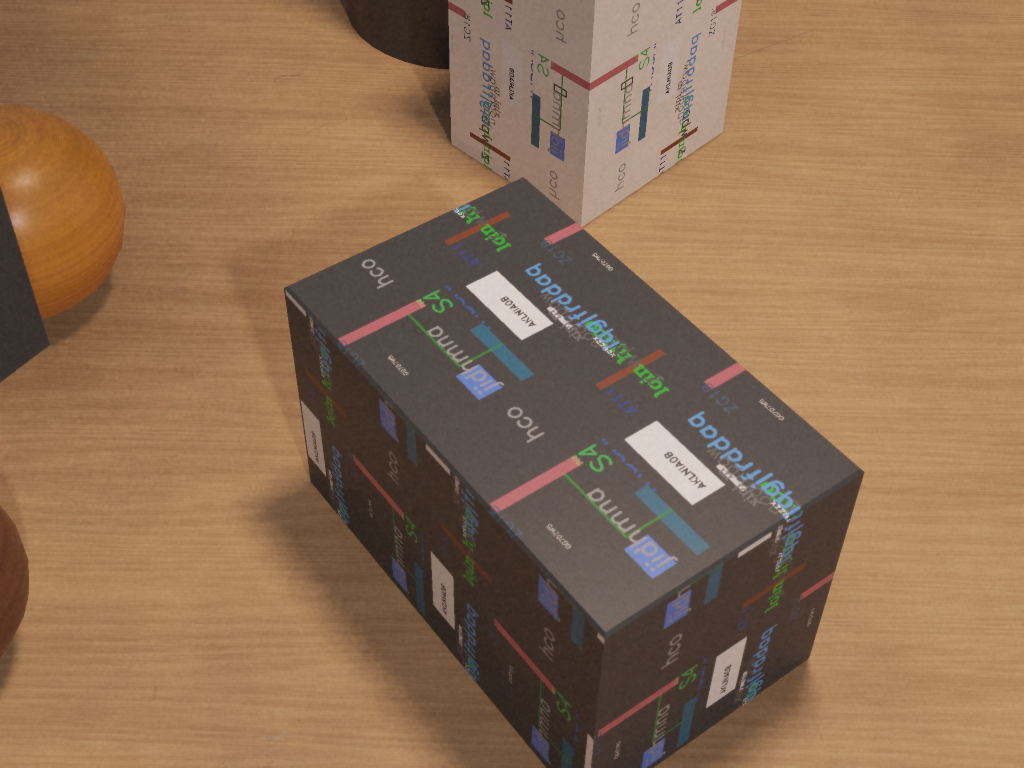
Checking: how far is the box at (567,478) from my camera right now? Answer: Approximately 11.9 inches
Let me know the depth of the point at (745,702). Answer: Approximately 13.8 inches
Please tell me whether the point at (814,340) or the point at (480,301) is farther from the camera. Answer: The point at (814,340)
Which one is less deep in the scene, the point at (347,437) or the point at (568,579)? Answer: The point at (568,579)
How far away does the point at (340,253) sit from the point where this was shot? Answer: Approximately 18.0 inches
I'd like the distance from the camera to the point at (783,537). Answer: Approximately 11.8 inches
